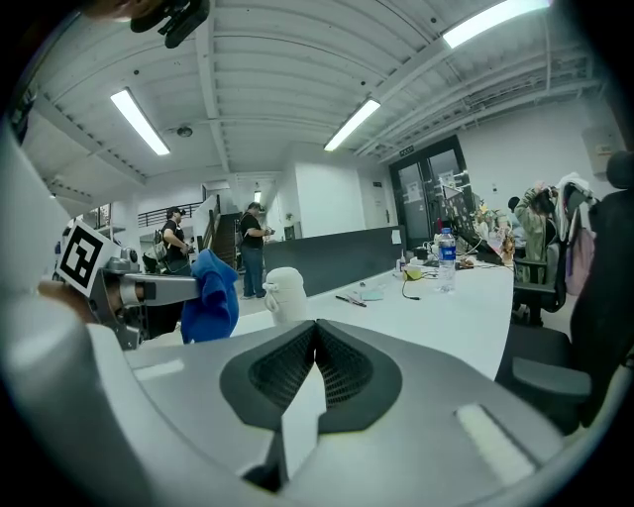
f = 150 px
How far away does the drink container seen at x=284, y=294 sit from the point where this was shot, in m?
0.233 m
How far away does the spot at x=379, y=178 sit from the point where this was shot, in m?
3.431 m
How far away does the spot at x=241, y=119 sit from the point where this was shot, in m?
1.423 m
How far away does the spot at x=310, y=385 sit from the point where this was shot, in m?
0.218 m
How far away does the spot at x=245, y=122 sit from the point where this was shot, in m?
1.753 m
How far away does the spot at x=264, y=319 sit from the point where this was shot, in m?
0.474 m
